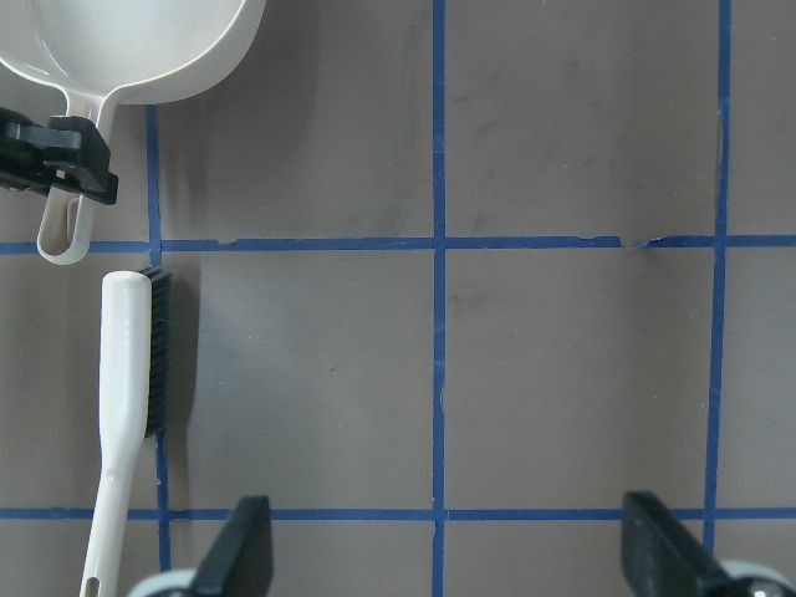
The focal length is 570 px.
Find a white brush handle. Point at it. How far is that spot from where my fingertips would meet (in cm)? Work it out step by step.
Where the fingertips would meet: pixel (444, 510), depth ≈ 16.0 cm
White brush handle: pixel (126, 289), depth ≈ 44.0 cm
Forward = object depth - fingertip depth = 44.0 - 16.0 = 28.0 cm
Right of the fingertips ≈ -22.5 cm
Down from the fingertips ≈ -6.4 cm
Distance = √(forward² + right² + down²) = √(28.0² + (-22.5)² + (-6.4)²) = 36.5 cm
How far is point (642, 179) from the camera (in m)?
0.482
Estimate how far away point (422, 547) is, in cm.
51.1
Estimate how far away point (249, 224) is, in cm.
49.0
